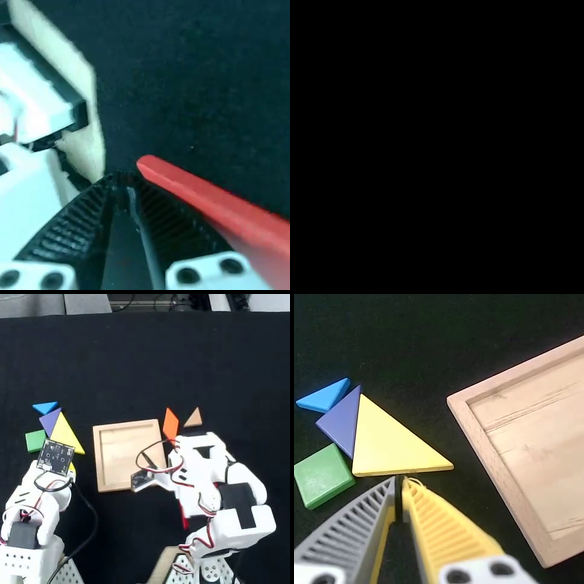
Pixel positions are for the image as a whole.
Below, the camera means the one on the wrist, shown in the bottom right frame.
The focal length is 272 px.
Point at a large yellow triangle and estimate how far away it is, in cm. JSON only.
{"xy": [389, 448], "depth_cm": 18.1}
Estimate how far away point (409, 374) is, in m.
0.216
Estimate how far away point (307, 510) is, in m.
0.180
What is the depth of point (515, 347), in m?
0.206
